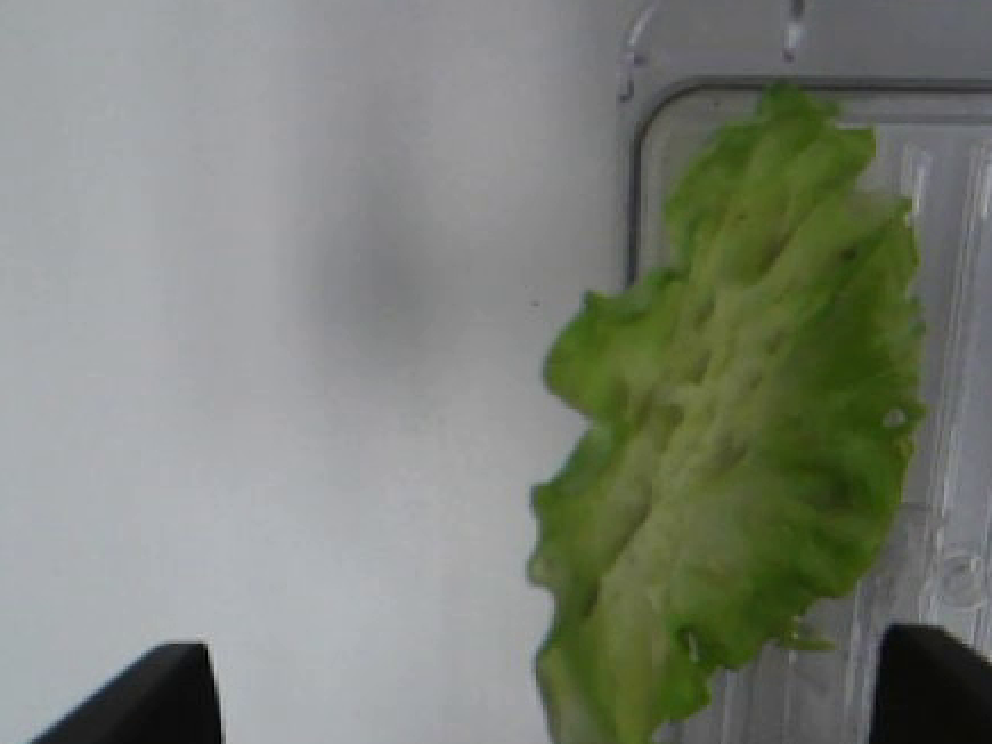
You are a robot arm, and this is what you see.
[request] In image terms, is the lettuce left of the end effector? (Y/N)
[reply] N
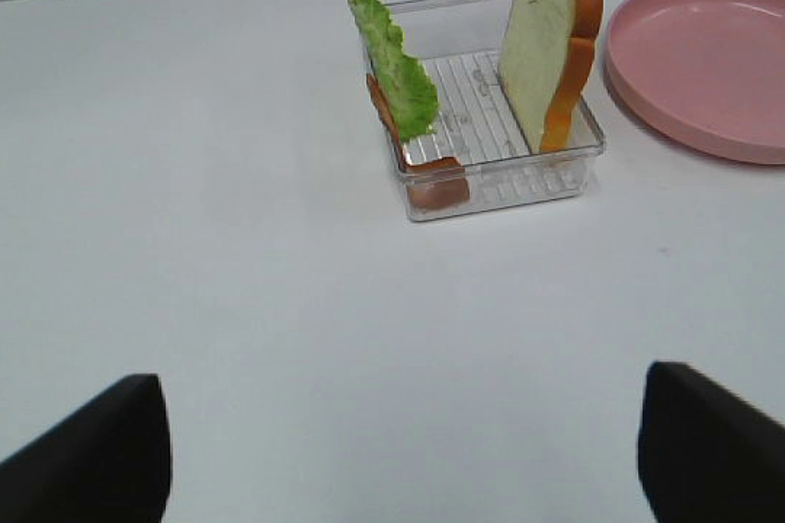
[request] In image terms, is the lettuce left of the end effector? (Y/N)
[reply] N
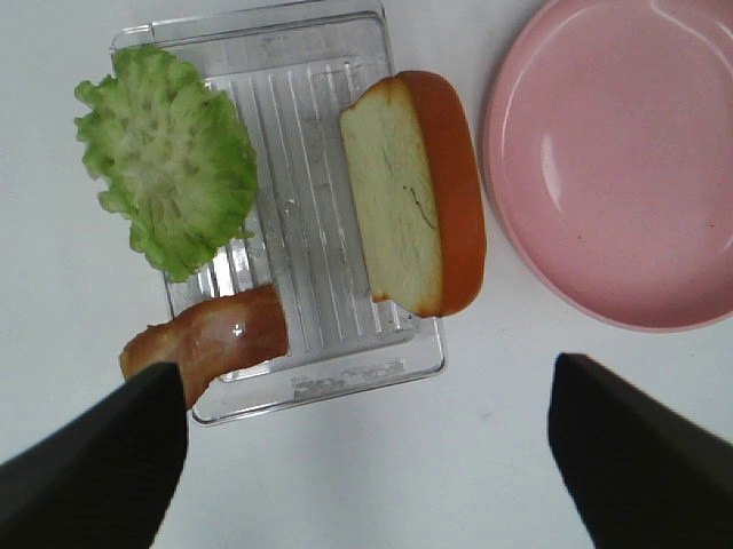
[request] In image terms, is the tray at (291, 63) left of the end effector? (Y/N)
[reply] Y
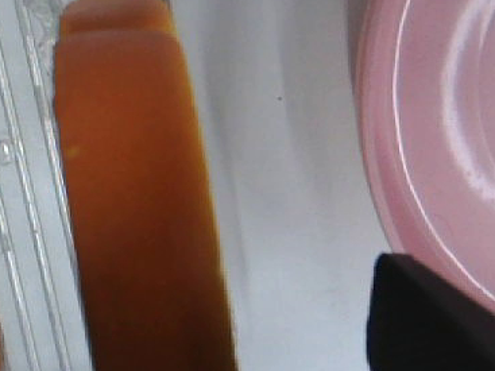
[request] In image terms, is the plate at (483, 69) left of the end effector? (Y/N)
[reply] N
